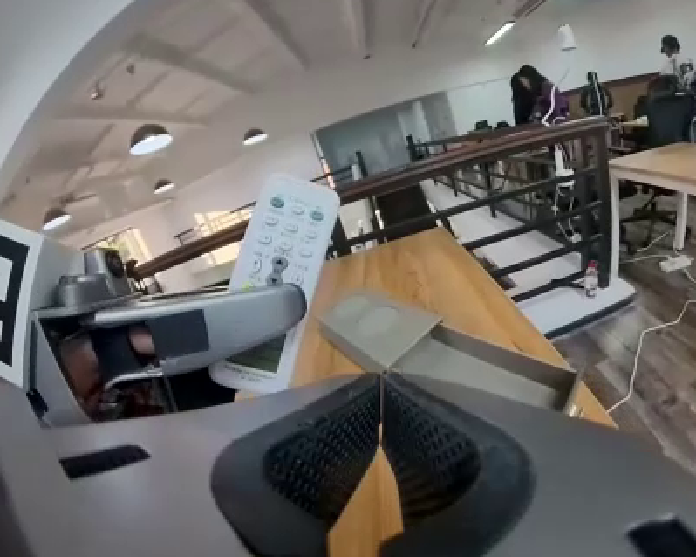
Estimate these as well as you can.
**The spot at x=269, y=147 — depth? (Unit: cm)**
About 625.2 centimeters.

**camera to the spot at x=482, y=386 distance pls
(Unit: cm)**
I'd say 34.7 centimeters.

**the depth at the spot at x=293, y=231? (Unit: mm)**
The depth is 155 millimeters.

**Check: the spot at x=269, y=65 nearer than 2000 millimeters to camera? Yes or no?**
no

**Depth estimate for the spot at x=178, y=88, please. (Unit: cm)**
Roughly 382.3 centimeters.

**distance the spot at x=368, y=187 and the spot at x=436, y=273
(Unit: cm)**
Straight line: 51.2 centimeters.

